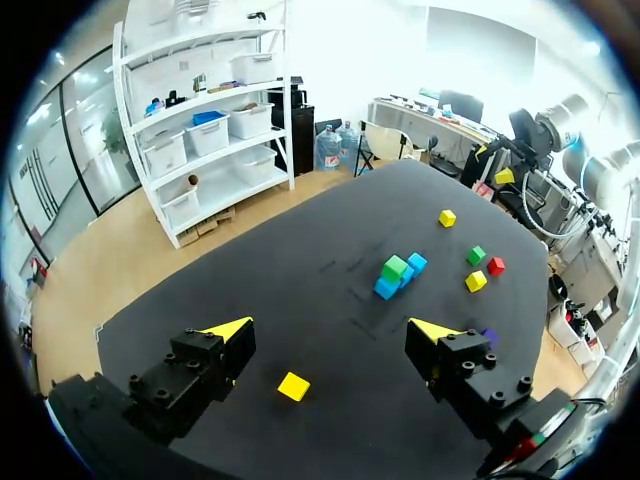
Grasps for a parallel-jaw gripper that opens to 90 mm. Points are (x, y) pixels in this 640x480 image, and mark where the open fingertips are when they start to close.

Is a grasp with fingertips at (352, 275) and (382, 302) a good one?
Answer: No

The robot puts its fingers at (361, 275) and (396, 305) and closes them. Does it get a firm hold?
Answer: No

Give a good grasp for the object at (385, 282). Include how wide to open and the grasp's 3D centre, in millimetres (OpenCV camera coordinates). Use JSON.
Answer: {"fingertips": [[377, 269], [403, 287]], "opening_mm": 55, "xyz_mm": [101, 57, 338]}

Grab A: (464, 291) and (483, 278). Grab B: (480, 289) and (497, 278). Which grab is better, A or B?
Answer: A

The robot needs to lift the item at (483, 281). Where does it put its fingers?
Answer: [[467, 272], [482, 296]]

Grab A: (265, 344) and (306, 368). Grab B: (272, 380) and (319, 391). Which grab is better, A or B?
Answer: B

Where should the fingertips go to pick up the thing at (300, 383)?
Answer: [[278, 378], [312, 396]]

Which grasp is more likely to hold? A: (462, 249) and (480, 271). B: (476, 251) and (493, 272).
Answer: A

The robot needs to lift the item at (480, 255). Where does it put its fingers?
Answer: [[462, 248], [483, 271]]

